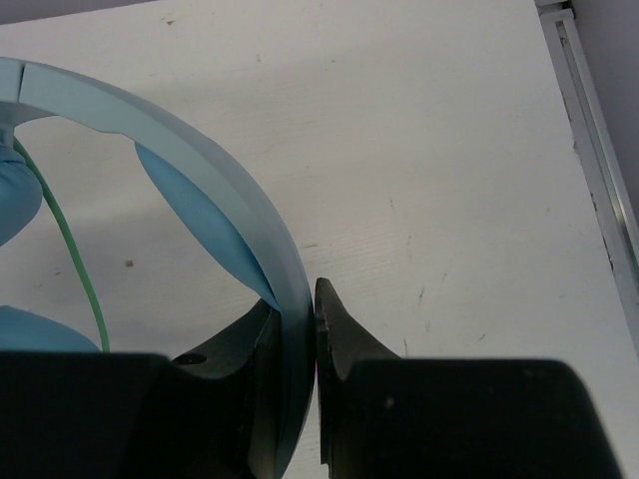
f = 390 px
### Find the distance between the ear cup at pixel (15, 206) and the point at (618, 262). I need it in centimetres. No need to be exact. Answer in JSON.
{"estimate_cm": 41}

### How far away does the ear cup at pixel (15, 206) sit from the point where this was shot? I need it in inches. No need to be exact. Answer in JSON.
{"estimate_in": 5}

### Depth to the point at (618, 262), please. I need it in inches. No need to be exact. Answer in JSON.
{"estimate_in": 13}

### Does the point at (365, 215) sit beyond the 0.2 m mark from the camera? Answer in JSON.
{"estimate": true}

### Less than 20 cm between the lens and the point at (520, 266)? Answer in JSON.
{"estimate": false}

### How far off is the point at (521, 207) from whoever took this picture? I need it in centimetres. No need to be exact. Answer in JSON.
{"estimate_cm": 33}

